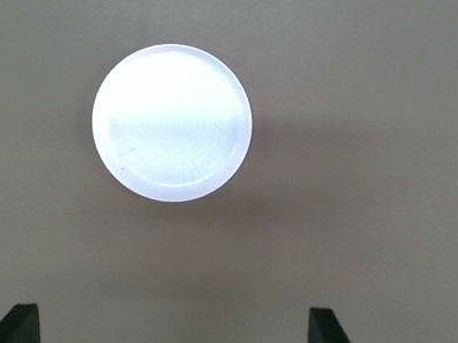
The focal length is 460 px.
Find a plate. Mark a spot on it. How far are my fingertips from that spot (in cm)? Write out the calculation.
Where the fingertips would meet: pixel (178, 318), depth: about 16.4 cm
Plate: pixel (170, 122), depth: about 54.7 cm
Ahead = object depth - fingertip depth = 54.7 - 16.4 = 38.3 cm
Right of the fingertips: about -3.4 cm
Down from the fingertips: about -9.4 cm
Total distance = sqrt(ahead^2 + right^2 + down^2) = sqrt(38.3^2 + (-3.4)^2 + (-9.4)^2) = 39.6 cm
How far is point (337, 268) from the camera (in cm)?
59.0
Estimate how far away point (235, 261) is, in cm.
59.0
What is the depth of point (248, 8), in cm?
51.9
